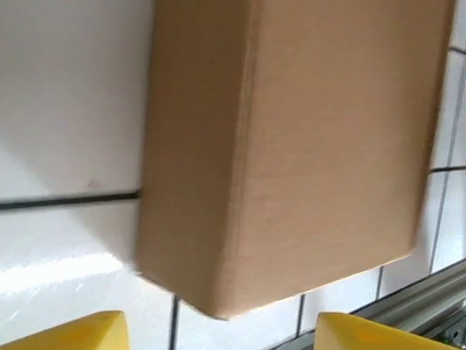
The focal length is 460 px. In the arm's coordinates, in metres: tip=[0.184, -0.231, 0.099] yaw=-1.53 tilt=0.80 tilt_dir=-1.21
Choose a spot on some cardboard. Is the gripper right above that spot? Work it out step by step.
Cardboard: at (303, 13)
Spot straight below the gripper: (33, 220)
Gap right in the picture: about 0.078 m
Gap up in the picture: about 0.069 m
Picture right, in the arm's axes = (cos(yaw), sin(yaw)) = (cos(-1.53), sin(-1.53)) = (0.041, -0.999)
Picture up, in the arm's axes = (-sin(yaw), cos(yaw)) = (0.999, 0.041)
Move = gap right * picture right + gap up * picture up = 0.078 * (0.041, -0.999) + 0.069 * (0.999, 0.041) = (0.072, -0.075) m
New position = tip + move = (0.184, -0.231) + (0.072, -0.075) = (0.256, -0.306) m
Distance to move = sqrt(0.072^2 + (-0.075)^2) = 0.104 m
Lined up (within 0.02 m)? 0.104 >= 0.02, so no
